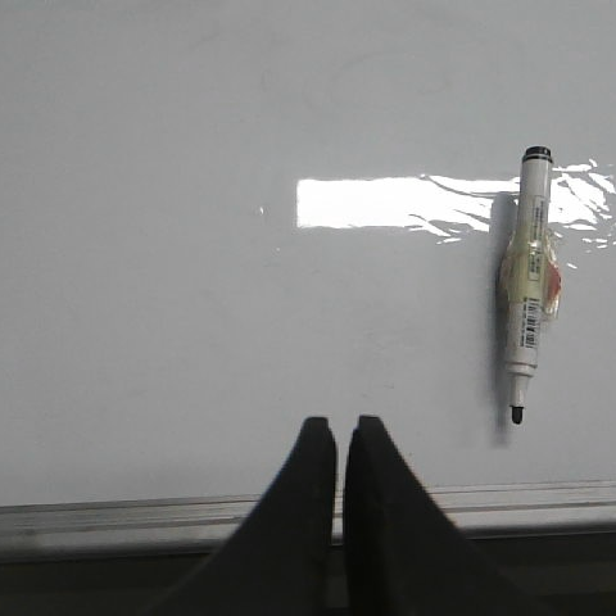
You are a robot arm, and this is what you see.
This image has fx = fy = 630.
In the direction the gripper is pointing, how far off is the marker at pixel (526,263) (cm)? about 18.6 centimeters
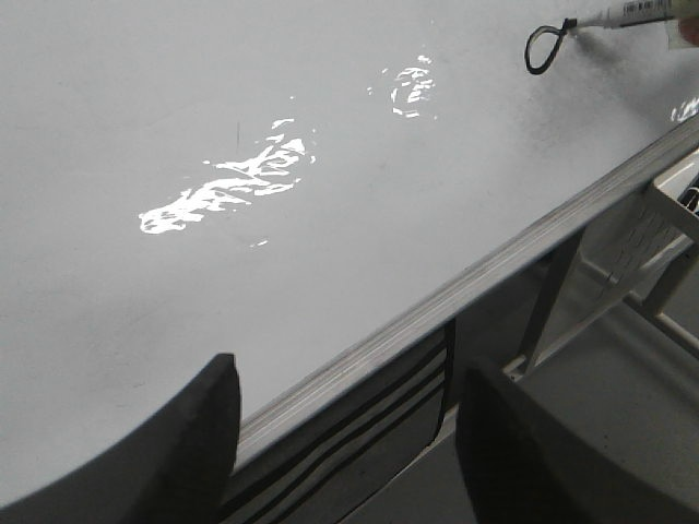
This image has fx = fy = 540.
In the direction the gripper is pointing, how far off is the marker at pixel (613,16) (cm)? about 27.9 centimeters
